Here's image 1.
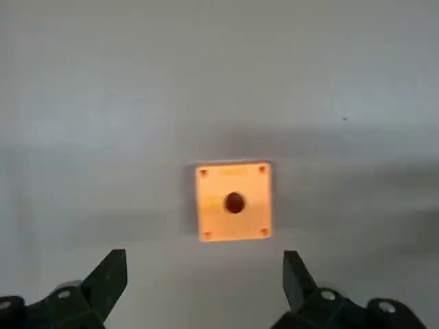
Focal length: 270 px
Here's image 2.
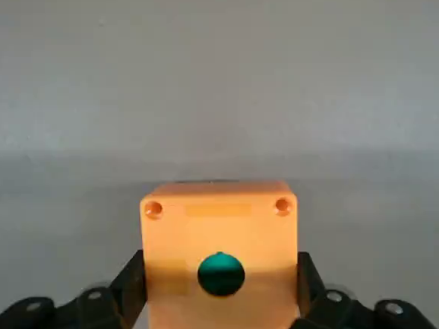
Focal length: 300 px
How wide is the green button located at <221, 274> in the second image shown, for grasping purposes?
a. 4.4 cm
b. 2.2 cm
b
